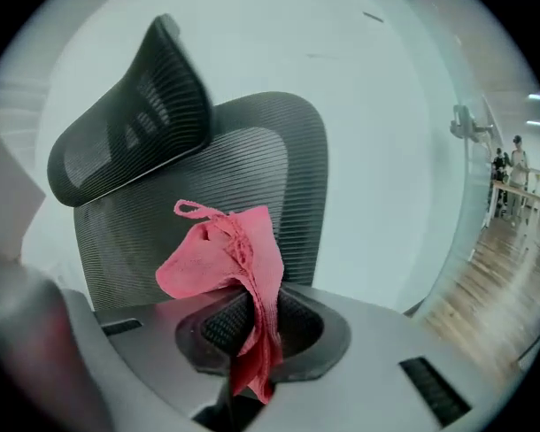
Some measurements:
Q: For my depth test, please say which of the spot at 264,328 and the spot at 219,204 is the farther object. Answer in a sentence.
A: That's the spot at 219,204.
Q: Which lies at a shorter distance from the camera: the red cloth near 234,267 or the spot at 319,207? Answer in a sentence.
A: The red cloth near 234,267 is closest.
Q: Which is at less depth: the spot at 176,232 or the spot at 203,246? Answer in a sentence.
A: The spot at 203,246 sits closer.
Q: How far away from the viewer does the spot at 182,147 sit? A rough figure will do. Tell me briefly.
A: Maybe 10 cm.
